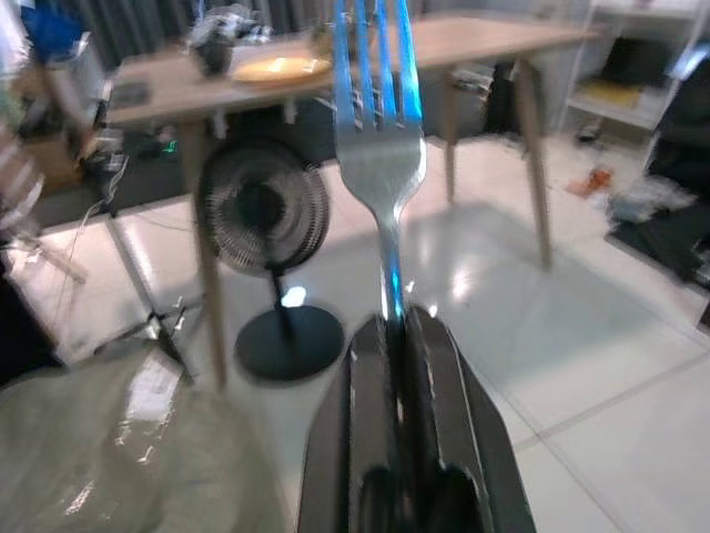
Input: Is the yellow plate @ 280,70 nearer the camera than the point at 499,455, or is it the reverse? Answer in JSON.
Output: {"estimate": "point at 499,455"}
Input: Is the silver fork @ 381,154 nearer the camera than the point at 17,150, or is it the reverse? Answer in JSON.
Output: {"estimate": "silver fork @ 381,154"}
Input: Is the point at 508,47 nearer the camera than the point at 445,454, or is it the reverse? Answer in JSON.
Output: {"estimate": "point at 445,454"}
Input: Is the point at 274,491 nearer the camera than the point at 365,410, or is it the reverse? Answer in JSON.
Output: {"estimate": "point at 365,410"}
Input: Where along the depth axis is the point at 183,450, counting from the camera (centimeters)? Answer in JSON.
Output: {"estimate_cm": 64.8}
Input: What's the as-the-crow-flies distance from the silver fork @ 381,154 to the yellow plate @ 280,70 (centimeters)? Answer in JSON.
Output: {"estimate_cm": 90.8}
